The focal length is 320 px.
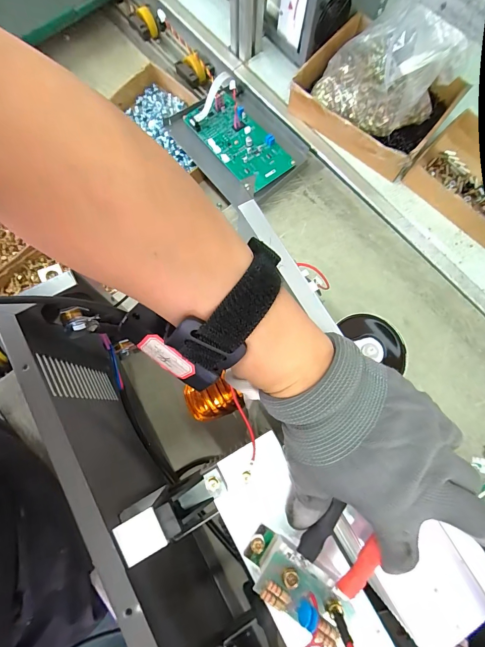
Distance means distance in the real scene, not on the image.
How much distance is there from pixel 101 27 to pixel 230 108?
1.106ft

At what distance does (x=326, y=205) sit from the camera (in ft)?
1.683

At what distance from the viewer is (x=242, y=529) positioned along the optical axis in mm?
245

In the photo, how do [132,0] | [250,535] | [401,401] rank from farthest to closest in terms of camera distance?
[132,0] > [250,535] > [401,401]

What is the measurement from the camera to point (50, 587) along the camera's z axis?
0.322 meters

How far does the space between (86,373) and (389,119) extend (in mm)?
533

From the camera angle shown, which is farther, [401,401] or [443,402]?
[443,402]

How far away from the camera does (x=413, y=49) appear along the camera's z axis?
0.428 m

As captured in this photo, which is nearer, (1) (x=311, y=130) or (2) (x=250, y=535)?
(2) (x=250, y=535)

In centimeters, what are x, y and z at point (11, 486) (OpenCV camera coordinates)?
(-20.6, 14.5, 28.8)

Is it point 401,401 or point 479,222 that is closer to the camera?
point 401,401

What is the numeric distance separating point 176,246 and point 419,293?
0.444 m

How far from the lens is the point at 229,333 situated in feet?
0.506

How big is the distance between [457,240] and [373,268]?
0.457 ft

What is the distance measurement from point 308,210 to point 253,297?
40.4 cm

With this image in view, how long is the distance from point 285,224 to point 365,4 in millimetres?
374

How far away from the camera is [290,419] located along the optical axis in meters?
0.183

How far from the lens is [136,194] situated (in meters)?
0.139

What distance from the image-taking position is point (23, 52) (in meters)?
0.125

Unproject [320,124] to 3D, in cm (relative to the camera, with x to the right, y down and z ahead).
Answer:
(12.4, -31.5, 51.6)

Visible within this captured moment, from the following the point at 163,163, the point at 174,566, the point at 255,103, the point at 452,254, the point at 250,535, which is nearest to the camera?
the point at 163,163

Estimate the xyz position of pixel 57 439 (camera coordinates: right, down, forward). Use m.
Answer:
(-0.123, 0.077, 0.215)

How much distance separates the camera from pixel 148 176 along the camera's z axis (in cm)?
14.1
